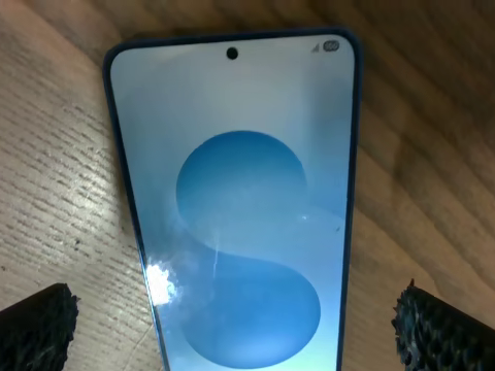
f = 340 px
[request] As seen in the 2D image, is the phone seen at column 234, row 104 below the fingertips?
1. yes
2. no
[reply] 2
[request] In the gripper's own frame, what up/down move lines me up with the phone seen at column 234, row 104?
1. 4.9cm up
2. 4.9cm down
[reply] 1
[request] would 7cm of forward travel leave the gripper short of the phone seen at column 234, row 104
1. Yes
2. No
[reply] 2
